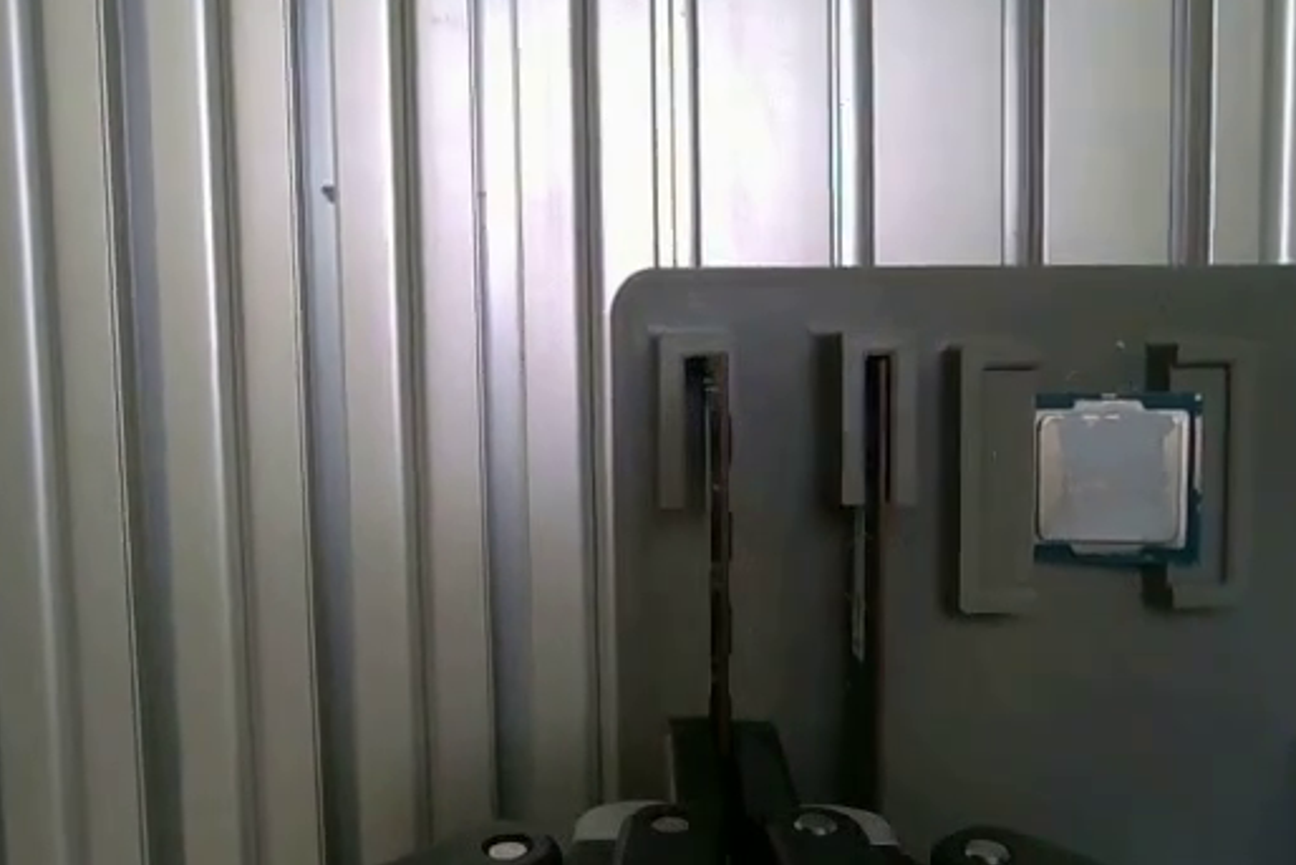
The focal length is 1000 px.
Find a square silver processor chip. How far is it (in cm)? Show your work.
Position in the image: (1115, 457)
Edges: (1118, 397), (1118, 558)
Apparent size = 558 - 397 = 161 px
Real size ≈ 3.5 cm
Distance = focal length * real size / apparent size = 1000 * 3.5 / 161 = 21.7 cm
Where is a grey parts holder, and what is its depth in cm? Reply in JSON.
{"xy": [1120, 714], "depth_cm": 22.4}
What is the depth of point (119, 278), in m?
0.216
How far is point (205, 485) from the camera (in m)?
0.219
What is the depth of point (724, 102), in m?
0.219
